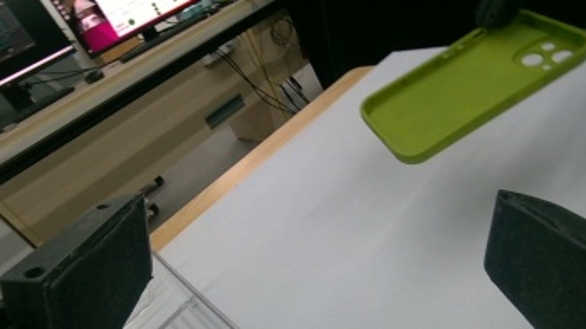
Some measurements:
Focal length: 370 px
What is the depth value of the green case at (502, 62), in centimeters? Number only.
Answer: 27.6
